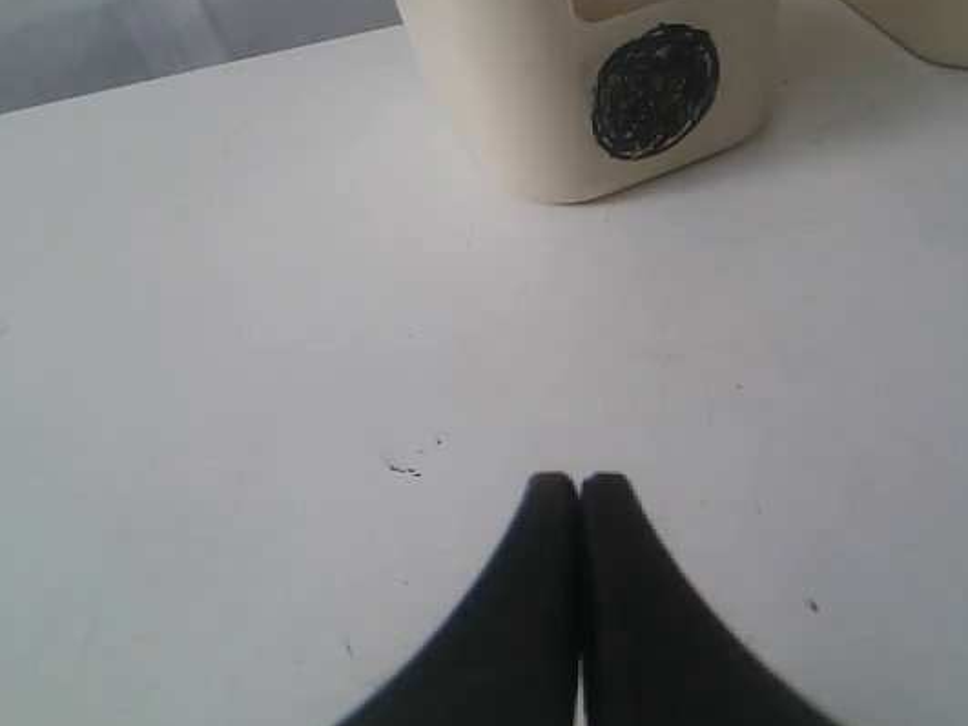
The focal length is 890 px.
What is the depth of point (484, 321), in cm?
40.7
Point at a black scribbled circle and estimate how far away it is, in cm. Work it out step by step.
Pixel: (655, 88)
Endpoints: (592, 125), (718, 58)
Apparent size = √((718 - 592)² + (125 - 58)²) = 143 px
Physical size ≈ 6.9 cm
Distance = focal length × physical size / apparent size = 890 × 6.9 / 143 = 42.9 cm
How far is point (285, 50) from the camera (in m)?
0.758
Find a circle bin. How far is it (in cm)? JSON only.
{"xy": [587, 82], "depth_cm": 41.4}
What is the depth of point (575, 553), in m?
0.093
